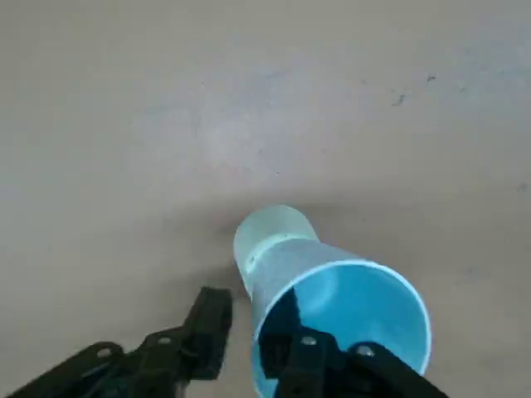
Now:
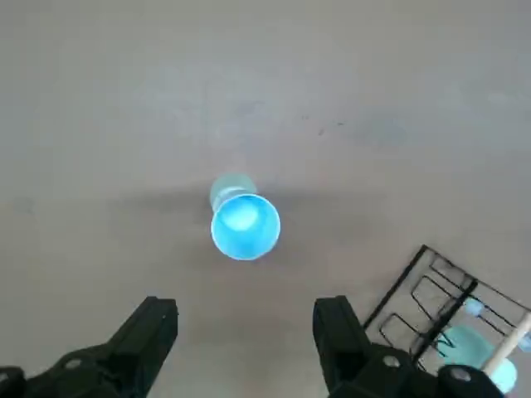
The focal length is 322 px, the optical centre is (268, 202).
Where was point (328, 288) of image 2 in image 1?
[469, 364]
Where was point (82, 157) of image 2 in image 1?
[2, 241]
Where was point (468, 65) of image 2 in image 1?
out of view
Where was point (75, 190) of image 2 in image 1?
[2, 298]
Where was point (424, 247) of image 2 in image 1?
out of view
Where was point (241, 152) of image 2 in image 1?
[267, 168]
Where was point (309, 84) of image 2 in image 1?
[360, 23]
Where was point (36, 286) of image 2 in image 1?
out of view
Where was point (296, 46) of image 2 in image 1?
out of view
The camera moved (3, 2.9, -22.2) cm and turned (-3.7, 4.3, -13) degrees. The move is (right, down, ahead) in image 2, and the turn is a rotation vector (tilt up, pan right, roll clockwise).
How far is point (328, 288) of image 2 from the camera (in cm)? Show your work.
Match in image 1: (469, 364)
Lens distortion: small
Without the rotation = (469, 364) rotated by (3.7, -4.3, 13) degrees = (396, 369)
Parallax in y = 369 - 288 = 81 px
Pixels from centre = 369 - 202 = 167 px
Depth = (focal length * move down - pixels from centre * move ahead) / parallax = (322 * 2.9 - 167 * (-22.2)) / 81 = (933.8 - (-3707.4)) / 81 = 4641.2 / 81 = 57.3 cm
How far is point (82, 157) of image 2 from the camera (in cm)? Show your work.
Match in image 1: (2, 241)
Lens distortion: small
Without the rotation = (2, 241) rotated by (3.7, -4.3, 13) degrees = (-41, 154)
Parallax in x = -41 - 82 = -123 px
Pixels from centre = -41 - 268 = -309 px
Depth = (focal length * move right - pixels from centre * move ahead) / parallax = (322 * 3 - (-309) * (-22.2)) / (-123) = (966 - 6859.8) / (-123) = -5893.8 / (-123) = 47.9 cm
